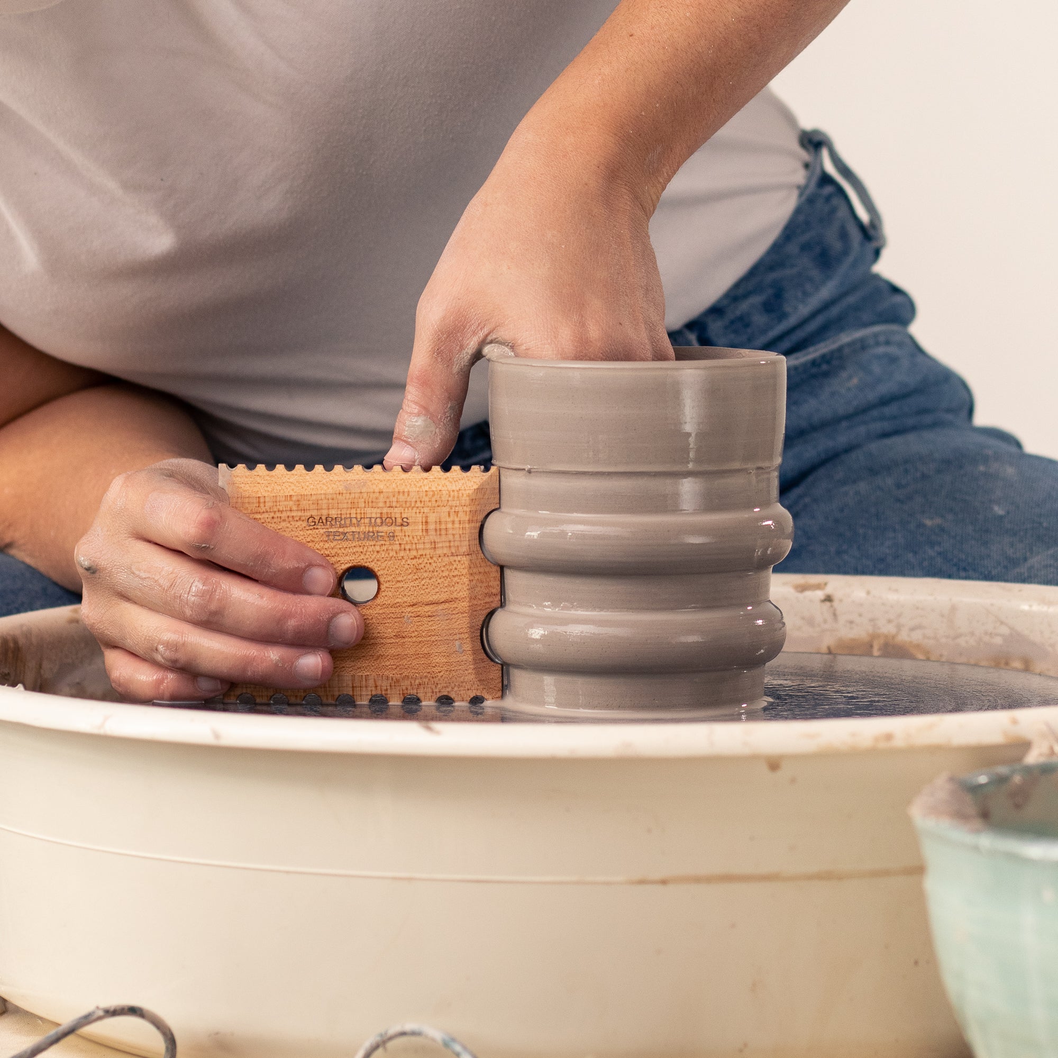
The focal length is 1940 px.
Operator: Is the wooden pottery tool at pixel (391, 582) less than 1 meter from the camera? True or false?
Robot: True
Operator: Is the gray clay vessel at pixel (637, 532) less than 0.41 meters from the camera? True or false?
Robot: False
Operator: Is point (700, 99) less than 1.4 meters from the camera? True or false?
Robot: True
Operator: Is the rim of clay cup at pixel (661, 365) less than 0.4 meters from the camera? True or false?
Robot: False
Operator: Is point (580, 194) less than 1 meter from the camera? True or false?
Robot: True
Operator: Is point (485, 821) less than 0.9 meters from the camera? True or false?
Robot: True
